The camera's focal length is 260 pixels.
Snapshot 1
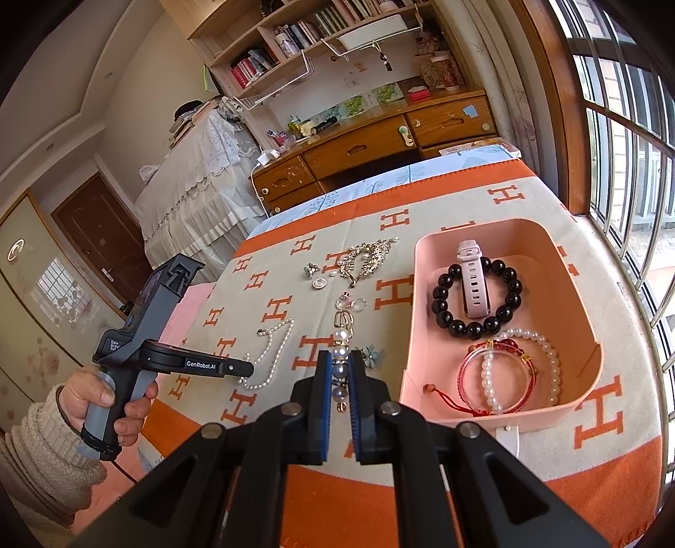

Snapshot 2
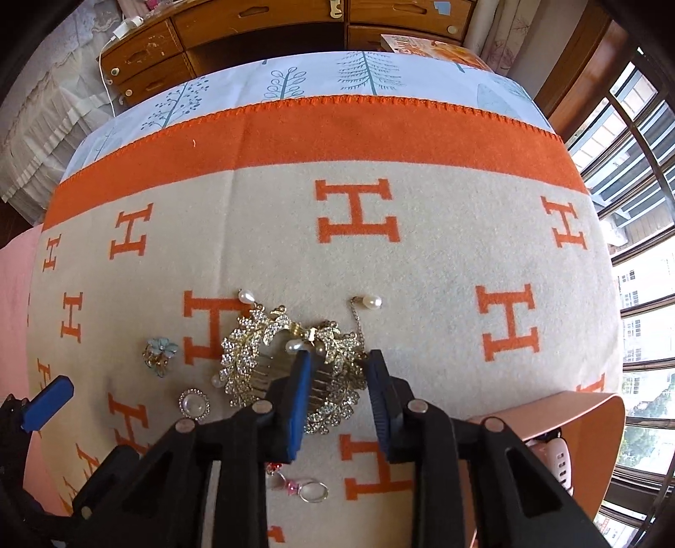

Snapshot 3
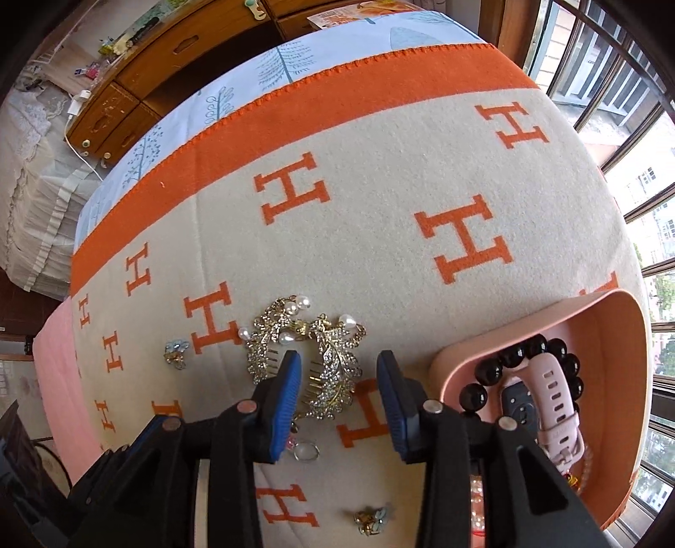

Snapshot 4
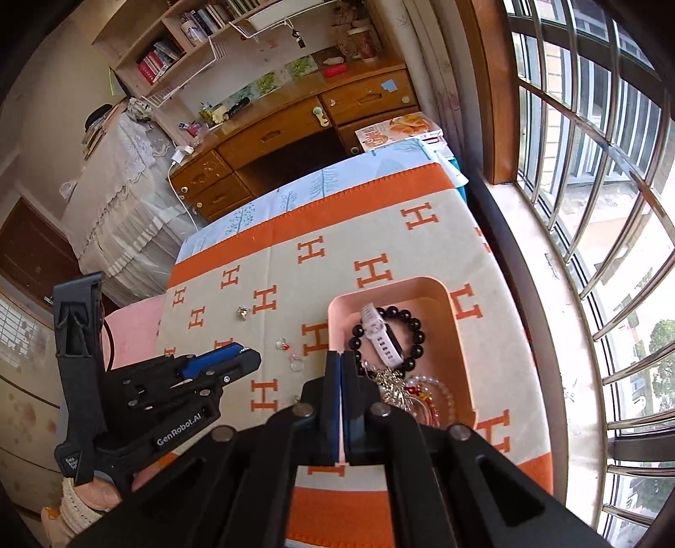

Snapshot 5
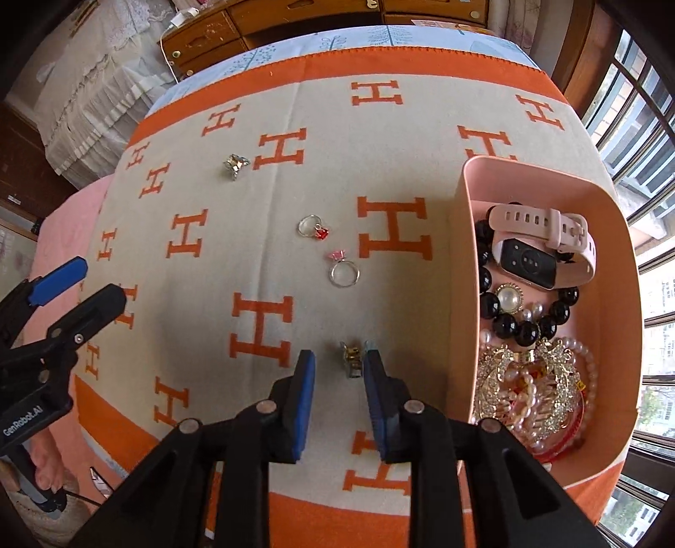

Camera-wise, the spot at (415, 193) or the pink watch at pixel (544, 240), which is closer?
the pink watch at pixel (544, 240)
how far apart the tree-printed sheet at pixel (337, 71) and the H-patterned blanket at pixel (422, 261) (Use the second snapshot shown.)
206mm
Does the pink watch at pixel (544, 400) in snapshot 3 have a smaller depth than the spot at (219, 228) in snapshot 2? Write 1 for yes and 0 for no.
1
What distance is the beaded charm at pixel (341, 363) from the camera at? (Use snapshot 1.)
118mm
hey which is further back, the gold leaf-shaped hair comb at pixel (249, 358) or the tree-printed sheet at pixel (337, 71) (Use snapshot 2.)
the tree-printed sheet
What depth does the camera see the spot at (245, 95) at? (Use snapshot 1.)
1090mm
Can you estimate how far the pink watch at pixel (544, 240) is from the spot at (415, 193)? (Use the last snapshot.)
93mm
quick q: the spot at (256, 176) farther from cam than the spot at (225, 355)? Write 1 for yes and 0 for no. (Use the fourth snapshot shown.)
1
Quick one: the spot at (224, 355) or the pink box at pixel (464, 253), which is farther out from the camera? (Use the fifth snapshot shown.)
the spot at (224, 355)
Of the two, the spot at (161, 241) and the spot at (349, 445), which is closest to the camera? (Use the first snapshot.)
the spot at (349, 445)
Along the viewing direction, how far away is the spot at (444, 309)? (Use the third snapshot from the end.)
131mm
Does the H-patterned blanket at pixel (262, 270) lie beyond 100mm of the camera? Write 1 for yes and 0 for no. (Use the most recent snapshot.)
1
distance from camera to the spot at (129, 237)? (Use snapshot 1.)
2528mm
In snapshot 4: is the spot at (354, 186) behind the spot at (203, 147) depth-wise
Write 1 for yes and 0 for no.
0
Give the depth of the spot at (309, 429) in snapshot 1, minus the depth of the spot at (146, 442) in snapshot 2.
-45mm
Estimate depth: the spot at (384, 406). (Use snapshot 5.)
77mm
